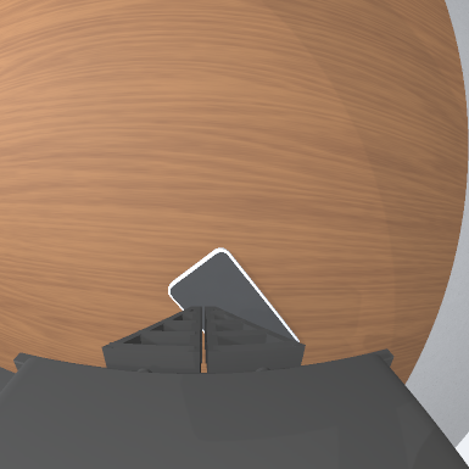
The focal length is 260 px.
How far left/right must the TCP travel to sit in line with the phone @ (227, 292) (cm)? right: 2.2 centimetres
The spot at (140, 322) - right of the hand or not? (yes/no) no
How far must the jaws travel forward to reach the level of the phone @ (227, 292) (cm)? 10.6 centimetres
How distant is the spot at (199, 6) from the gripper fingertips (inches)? 10.3 inches
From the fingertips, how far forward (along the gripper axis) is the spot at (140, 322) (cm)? 11.6 centimetres
